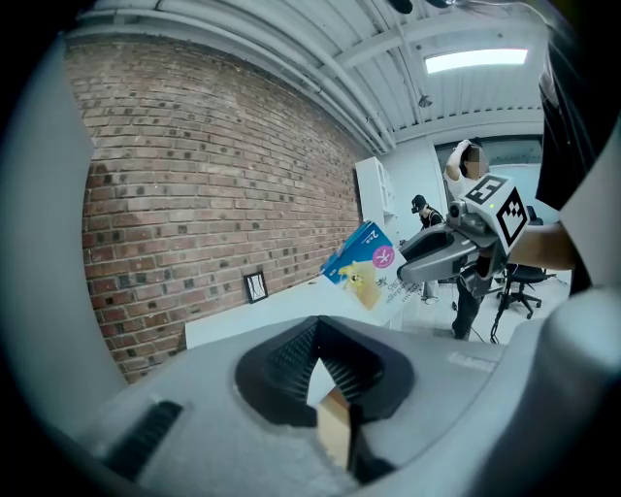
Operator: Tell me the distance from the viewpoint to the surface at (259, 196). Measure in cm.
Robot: 79.5 cm.
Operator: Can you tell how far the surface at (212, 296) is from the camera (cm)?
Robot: 58.3 cm.
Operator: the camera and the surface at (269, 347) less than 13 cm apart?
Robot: Yes.
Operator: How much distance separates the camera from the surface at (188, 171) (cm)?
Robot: 50.6 cm.
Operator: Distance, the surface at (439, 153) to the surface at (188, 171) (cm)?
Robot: 349.9 cm.
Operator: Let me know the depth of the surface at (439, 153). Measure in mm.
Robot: 1969 mm.
